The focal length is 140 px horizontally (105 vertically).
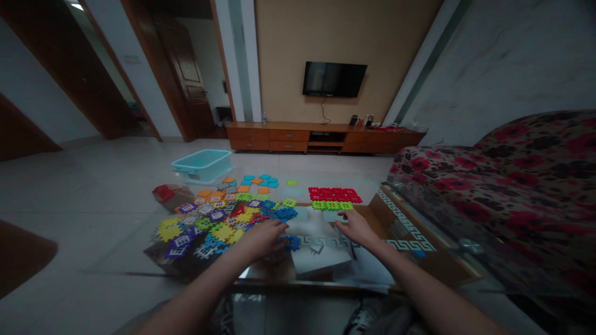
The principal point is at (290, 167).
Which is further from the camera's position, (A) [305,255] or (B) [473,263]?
(B) [473,263]

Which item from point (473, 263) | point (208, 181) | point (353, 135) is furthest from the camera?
point (353, 135)

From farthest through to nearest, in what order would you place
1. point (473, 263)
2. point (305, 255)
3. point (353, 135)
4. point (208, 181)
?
1. point (353, 135)
2. point (473, 263)
3. point (208, 181)
4. point (305, 255)

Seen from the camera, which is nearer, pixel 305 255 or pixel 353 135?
pixel 305 255

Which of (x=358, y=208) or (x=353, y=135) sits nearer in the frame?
(x=358, y=208)

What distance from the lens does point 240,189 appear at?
68.0cm

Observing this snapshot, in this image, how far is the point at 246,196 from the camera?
0.617 meters

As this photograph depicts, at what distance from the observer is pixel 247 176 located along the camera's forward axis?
2.552ft

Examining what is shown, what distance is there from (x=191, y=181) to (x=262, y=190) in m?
0.346

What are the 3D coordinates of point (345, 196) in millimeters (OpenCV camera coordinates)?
(246, 174, 642)

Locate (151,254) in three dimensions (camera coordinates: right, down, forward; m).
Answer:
(-0.549, 0.456, 0.567)

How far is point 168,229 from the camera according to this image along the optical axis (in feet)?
1.490

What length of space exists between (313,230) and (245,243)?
1.596ft

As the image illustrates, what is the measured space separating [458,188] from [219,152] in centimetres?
137.9

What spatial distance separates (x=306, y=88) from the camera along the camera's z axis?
3988 millimetres

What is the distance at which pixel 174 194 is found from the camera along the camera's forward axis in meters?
1.030

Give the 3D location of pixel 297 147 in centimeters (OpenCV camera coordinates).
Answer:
(10.3, -33.9, 196.2)

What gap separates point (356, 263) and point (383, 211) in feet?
1.433

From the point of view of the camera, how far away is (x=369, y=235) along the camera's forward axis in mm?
365

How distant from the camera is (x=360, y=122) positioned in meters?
2.195

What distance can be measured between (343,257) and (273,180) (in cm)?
51.0

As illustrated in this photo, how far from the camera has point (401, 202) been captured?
0.748 meters

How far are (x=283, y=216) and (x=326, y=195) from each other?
234 mm
